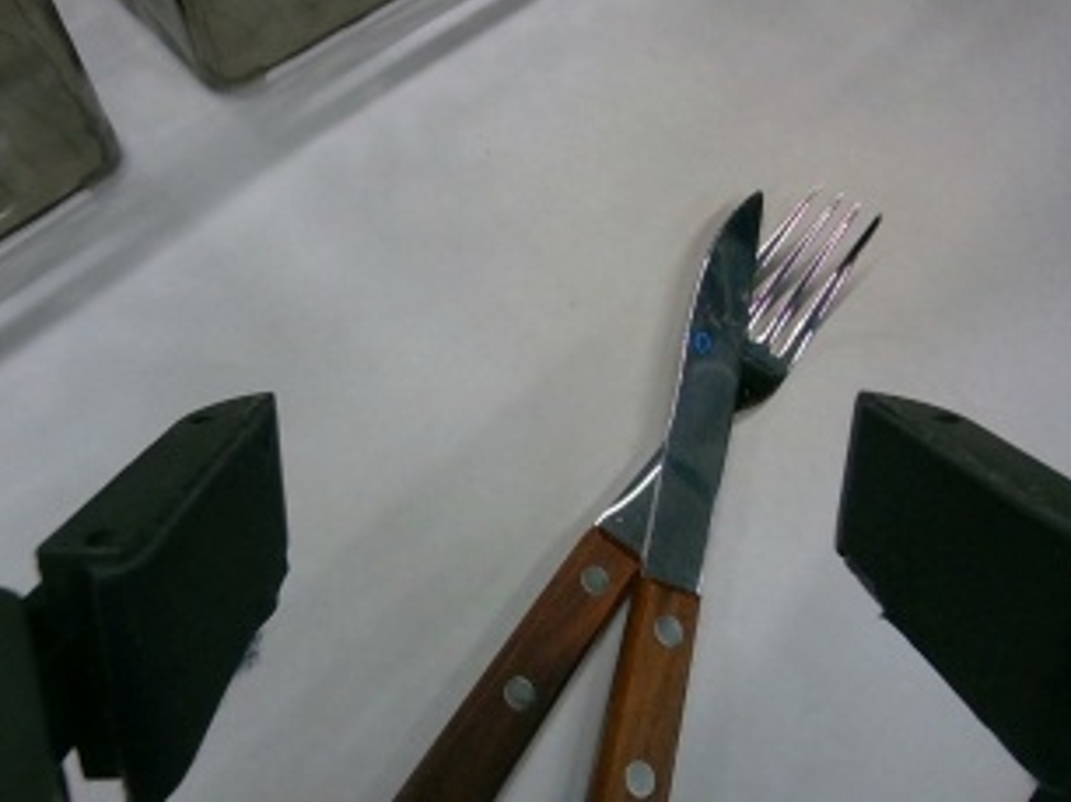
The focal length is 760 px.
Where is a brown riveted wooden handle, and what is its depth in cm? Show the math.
Pixel: (463, 768)
Endpoints: (495, 661), (552, 702)
Size in pixels = sqrt((552 - 495)^2 + (702 - 661)^2) = 70 px
Real size ≈ 1.3 cm
Distance from the camera = focal length * real size / size in pixels = 760 * 1.3 / 70 = 14.1 cm
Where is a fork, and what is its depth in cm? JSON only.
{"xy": [806, 257], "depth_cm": 20.5}
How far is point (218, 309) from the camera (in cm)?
18.0
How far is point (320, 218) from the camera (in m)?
0.193
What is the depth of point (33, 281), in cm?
17.8
